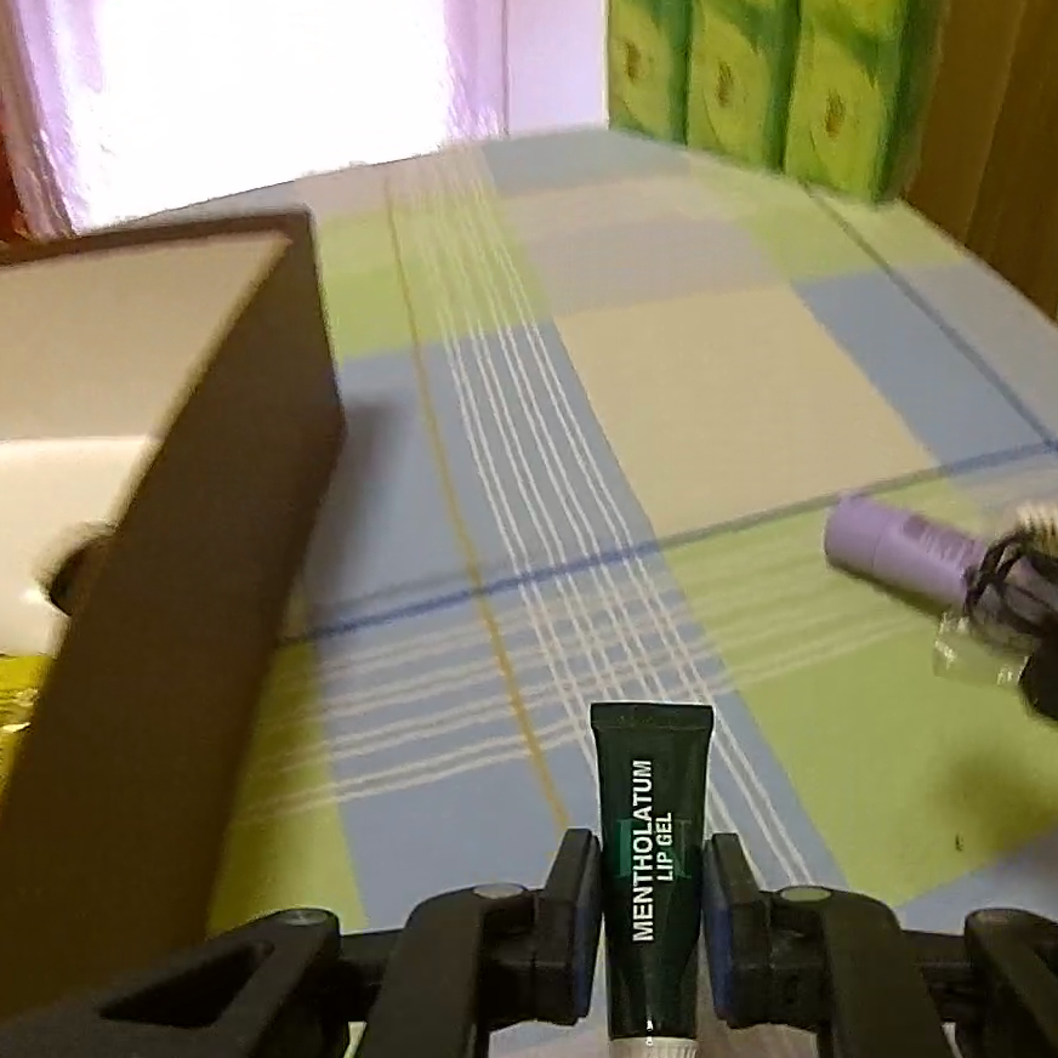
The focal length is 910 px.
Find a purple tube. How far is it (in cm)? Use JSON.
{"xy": [913, 553], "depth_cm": 34.1}
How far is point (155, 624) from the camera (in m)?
0.225
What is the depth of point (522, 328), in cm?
46.9
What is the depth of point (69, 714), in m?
0.178
